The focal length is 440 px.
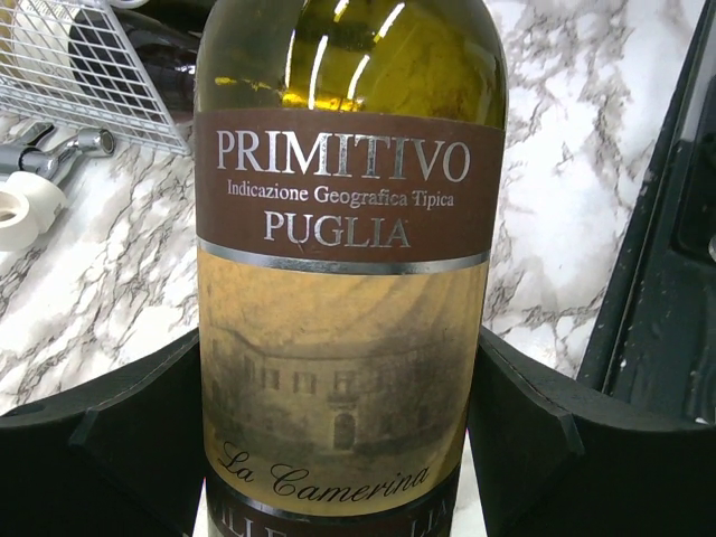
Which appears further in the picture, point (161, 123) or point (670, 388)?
point (161, 123)

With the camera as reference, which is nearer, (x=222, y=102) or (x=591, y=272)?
(x=222, y=102)

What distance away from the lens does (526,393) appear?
0.085m

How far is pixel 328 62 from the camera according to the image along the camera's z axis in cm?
7.5

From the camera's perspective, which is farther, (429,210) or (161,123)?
(161,123)

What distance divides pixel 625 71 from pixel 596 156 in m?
0.109

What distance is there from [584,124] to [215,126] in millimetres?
366

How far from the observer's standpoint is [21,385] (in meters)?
0.282

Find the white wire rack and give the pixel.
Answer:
[90, 67]

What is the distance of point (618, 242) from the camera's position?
1.030 feet

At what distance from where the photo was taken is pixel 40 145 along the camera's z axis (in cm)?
36.8

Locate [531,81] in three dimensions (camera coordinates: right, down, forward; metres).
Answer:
(0.152, -0.172, 0.387)

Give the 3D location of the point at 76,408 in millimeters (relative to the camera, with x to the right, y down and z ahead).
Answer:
(-49, 23, 74)

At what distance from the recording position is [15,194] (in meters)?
0.291

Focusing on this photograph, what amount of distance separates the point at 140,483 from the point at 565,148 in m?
0.368

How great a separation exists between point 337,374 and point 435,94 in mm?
56

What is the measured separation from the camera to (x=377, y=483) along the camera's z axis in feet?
0.310

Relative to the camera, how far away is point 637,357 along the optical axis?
278mm
